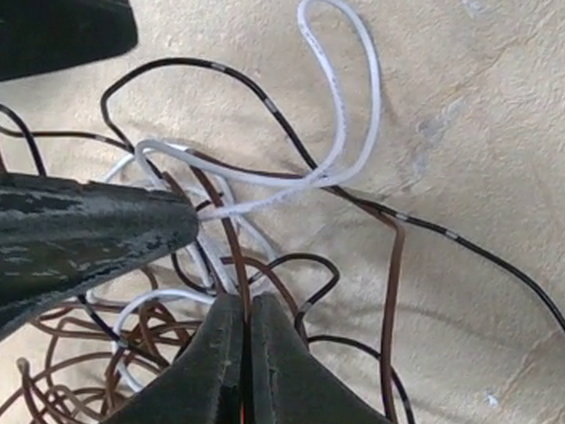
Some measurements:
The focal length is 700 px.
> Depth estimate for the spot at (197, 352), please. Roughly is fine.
roughly 11 cm
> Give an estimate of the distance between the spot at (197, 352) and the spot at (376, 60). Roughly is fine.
roughly 9 cm
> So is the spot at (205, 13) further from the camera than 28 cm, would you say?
no
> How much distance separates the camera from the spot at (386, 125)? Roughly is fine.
roughly 17 cm
